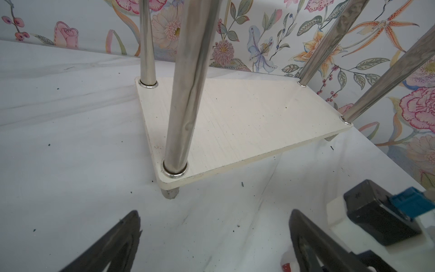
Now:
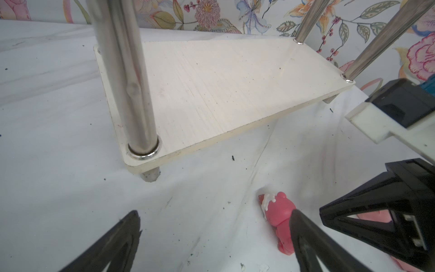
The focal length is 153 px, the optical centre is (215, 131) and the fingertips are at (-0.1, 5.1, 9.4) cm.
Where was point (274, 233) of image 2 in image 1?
[279, 261]
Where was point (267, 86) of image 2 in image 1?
[275, 122]
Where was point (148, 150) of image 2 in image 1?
[179, 170]
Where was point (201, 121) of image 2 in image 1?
[221, 149]
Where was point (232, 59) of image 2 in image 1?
[245, 97]
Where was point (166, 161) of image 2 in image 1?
[191, 181]
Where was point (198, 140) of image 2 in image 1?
[218, 165]
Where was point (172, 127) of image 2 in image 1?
[197, 152]
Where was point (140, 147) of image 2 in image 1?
[173, 167]
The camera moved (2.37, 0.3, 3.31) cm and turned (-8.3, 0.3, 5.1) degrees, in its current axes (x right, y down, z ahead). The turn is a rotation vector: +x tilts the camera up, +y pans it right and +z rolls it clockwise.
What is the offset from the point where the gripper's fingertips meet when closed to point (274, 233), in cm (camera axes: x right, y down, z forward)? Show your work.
Same point in image 1: (279, 261)
Lens distortion: small, but non-square pixels can throw off triangulation
Depth ≈ 19.3 cm
Right of the camera ≈ 7.5 cm
Down from the camera ≈ 12.0 cm
Offset = (right, down, depth) - fingertips = (7.5, 12.0, 19.3) - (-0.1, 5.1, 9.4) = (7.6, 6.9, 9.9) cm
Between the fingers? no
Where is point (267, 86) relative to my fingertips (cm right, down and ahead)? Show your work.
Same point in image 1: (275, 122)
Lens distortion: small
With the camera's turn undone = (275, 122) rotated by (8.3, -0.3, -5.1) degrees = (273, 94)
Parallax in y = 94 - 86 = 8 px, too small to triangulate
Depth ≈ 26.3 cm
Right of the camera ≈ 9.0 cm
Down from the camera ≈ -7.4 cm
Offset = (right, down, depth) - fingertips = (9.0, -7.4, 26.3) - (-0.1, 5.1, 9.4) = (9.1, -12.5, 16.9) cm
Between the fingers? no
